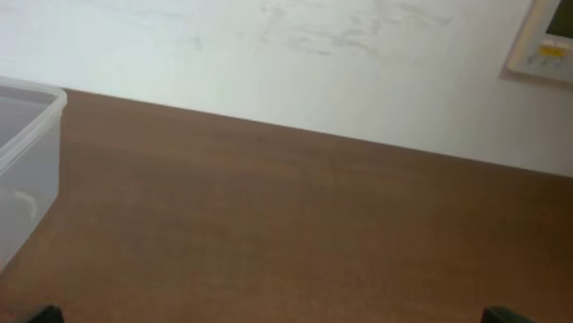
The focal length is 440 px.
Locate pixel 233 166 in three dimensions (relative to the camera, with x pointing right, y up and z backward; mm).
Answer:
(-62, -6, -504)

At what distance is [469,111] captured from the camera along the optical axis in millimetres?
642

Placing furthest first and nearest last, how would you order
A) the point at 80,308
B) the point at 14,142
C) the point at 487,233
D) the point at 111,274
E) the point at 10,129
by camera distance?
the point at 487,233 → the point at 10,129 → the point at 111,274 → the point at 80,308 → the point at 14,142

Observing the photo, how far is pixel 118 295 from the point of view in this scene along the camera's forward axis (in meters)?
0.306

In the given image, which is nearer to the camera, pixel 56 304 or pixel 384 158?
pixel 56 304

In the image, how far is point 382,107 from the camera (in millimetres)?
633

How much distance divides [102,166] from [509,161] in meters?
0.587

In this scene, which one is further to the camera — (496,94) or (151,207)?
(496,94)

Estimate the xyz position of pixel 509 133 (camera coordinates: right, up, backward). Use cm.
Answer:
(33.1, 4.2, -65.9)

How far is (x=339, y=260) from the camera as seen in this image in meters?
0.395

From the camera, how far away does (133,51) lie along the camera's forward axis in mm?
581

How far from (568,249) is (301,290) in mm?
338

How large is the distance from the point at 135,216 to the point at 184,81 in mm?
269

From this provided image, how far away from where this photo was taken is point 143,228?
37.5 cm

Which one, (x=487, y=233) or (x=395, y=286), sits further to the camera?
(x=487, y=233)

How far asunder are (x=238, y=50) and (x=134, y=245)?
1.069 ft

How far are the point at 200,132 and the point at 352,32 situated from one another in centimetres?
24.0

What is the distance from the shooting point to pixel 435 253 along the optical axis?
436 mm

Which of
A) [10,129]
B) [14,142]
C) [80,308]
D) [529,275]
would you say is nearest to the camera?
[14,142]

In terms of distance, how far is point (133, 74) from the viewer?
0.596m

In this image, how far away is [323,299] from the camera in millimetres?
347

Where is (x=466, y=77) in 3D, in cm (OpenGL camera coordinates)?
(25.0, 11.7, -61.6)
